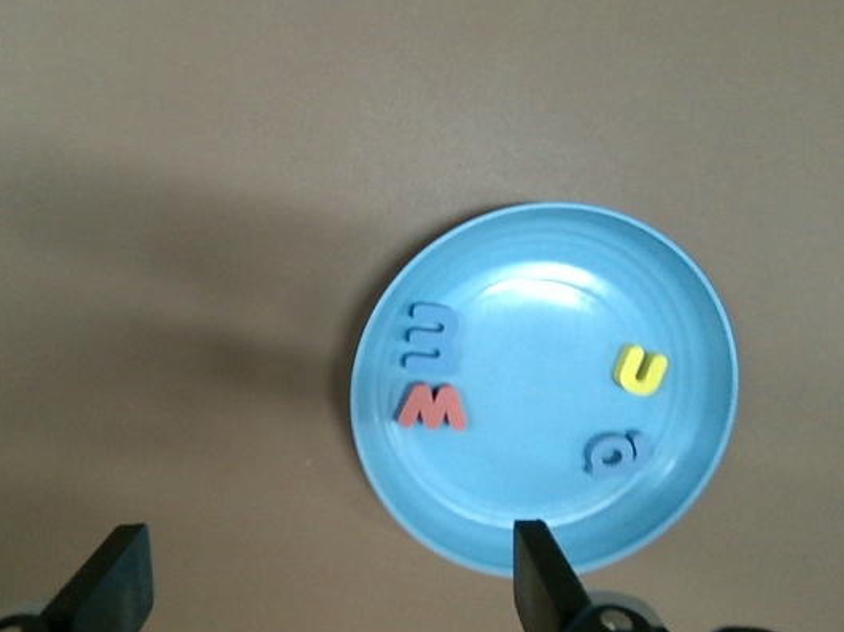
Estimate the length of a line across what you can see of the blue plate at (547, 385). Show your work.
True span ≈ 19.3 cm
Edges: (350, 389), (738, 389)
Span in the image = 738 − 350 = 388 px
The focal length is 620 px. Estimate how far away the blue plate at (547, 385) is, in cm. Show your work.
Depth = focal length × true span / span in the image = 620 × 19.3 / 388 = 30.8 cm
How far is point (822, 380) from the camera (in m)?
0.332
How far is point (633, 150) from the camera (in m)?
0.309
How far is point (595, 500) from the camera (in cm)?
33.2
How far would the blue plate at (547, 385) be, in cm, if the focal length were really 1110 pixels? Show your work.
Depth = focal length × true span / span in the image = 1110 × 19.3 / 388 = 55.2 cm
